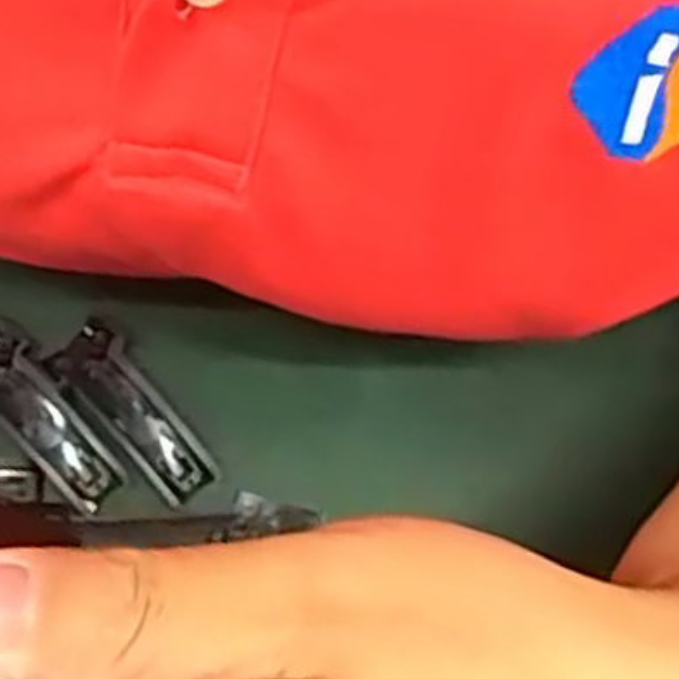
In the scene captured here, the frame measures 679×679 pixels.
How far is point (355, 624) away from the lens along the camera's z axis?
0.169m

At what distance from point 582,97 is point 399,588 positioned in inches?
3.81

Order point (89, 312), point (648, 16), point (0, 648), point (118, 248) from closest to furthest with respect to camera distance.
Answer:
point (0, 648) → point (648, 16) → point (118, 248) → point (89, 312)

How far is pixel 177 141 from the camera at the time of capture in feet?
0.761

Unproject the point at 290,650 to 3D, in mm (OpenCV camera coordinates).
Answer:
(-7, 44, 168)

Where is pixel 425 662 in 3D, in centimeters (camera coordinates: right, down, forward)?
(1.2, 4.6, 17.0)

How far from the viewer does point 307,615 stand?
17.0 cm

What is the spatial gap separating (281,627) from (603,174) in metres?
0.110

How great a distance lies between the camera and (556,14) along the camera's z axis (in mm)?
205

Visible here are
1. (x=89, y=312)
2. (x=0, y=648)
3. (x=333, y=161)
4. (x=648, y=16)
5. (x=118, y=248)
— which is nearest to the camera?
(x=0, y=648)

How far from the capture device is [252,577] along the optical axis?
0.567 ft

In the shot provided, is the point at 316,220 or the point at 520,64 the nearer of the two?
the point at 520,64

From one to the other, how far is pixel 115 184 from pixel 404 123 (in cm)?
6.0

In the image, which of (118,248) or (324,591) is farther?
(118,248)

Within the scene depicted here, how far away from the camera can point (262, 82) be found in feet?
0.732

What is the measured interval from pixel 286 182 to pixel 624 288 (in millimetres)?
83

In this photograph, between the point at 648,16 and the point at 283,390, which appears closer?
the point at 648,16

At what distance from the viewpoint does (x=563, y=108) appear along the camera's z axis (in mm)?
218

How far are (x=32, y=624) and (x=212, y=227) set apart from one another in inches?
4.21

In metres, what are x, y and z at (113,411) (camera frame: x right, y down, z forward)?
(-0.065, 0.021, 0.338)

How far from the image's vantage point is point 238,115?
8.95 inches

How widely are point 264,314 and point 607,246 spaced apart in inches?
5.22

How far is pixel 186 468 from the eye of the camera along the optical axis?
0.336 metres
